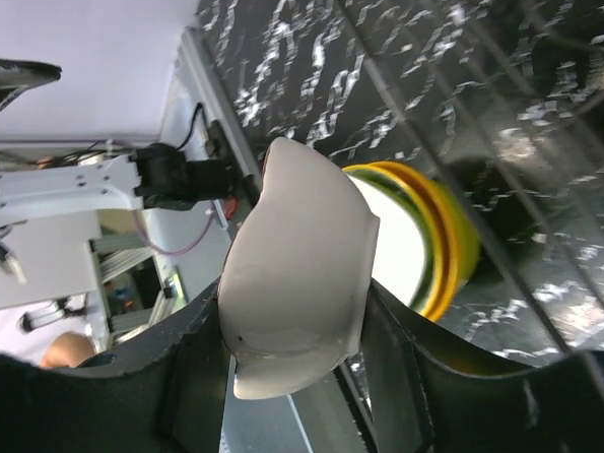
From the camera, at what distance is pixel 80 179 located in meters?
0.491

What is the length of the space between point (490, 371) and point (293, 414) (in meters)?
0.559

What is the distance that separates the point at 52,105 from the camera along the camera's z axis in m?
0.745

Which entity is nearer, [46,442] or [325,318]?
[46,442]

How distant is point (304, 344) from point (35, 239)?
8.594ft

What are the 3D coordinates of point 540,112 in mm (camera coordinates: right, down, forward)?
(156, -75, 259)

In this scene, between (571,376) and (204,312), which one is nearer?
(571,376)

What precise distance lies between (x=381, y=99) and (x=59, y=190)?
0.391m

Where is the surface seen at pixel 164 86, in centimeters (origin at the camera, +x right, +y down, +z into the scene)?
(-28.1, -28.6, 81.6)

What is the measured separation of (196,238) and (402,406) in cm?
74.8

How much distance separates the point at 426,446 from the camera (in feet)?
0.214

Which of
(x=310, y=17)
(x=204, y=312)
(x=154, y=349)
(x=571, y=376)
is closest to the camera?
(x=571, y=376)

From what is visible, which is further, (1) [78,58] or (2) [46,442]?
(1) [78,58]

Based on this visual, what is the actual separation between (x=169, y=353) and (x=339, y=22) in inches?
15.81

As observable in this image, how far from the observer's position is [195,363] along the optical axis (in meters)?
0.082

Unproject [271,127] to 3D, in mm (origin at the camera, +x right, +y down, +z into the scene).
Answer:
(-40, -130, 527)

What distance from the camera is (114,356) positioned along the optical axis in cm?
7.6

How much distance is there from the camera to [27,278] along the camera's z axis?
213.5 centimetres

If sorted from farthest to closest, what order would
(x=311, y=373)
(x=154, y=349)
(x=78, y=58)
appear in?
(x=78, y=58), (x=311, y=373), (x=154, y=349)

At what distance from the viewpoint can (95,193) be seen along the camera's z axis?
49.4 centimetres

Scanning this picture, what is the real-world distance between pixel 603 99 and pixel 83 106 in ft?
2.722

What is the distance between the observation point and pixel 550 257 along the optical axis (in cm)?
26.4

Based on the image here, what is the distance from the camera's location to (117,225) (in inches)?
103.34
